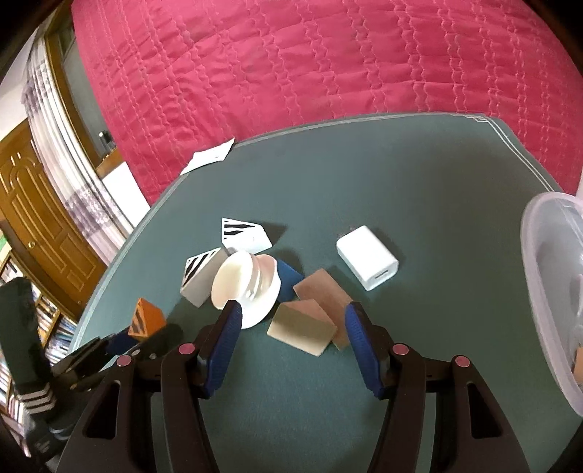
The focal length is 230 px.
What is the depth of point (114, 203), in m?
1.491
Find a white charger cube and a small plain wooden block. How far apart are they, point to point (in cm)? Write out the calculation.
White charger cube: at (373, 265), depth ≈ 15.0 cm
Small plain wooden block: at (300, 324), depth ≈ 13.2 cm
Gap across the image ≈ 6.2 cm
Depth gap = 15.0 - 13.2 = 1.8 cm
Straight-line distance = sqrt(gap across the image^2 + depth gap^2) = sqrt(6.2^2 + 1.8^2) = 6.5 cm
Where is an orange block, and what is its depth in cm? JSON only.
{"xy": [148, 319], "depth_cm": 16.0}
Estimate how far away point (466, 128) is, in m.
0.271
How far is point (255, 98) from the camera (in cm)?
45.5
